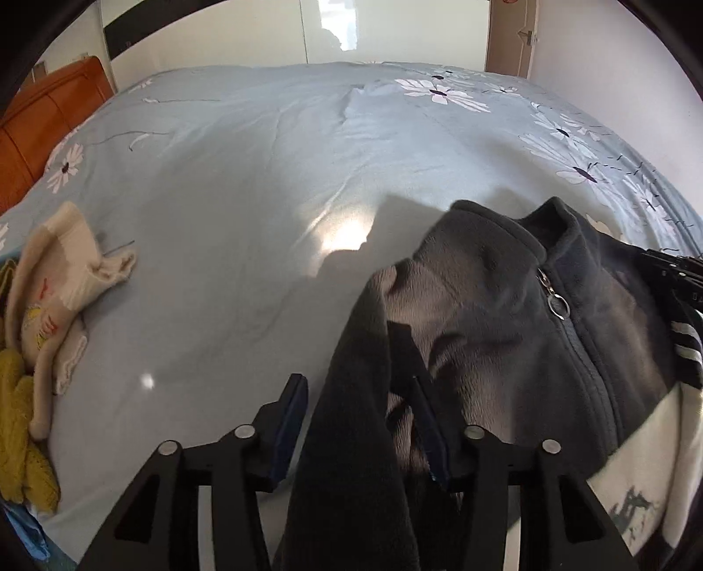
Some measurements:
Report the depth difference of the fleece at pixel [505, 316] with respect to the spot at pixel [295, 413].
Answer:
4.7 cm
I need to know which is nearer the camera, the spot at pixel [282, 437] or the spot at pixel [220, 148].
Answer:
the spot at pixel [282, 437]
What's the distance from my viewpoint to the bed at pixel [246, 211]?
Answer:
23.7 cm
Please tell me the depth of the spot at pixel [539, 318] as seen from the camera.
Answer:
14.3 cm
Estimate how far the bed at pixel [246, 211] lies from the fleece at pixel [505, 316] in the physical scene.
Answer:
23.9 cm
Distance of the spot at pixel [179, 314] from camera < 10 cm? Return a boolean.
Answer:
false
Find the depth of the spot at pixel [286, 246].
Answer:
20.7 cm
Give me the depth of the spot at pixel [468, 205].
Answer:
14.8 cm
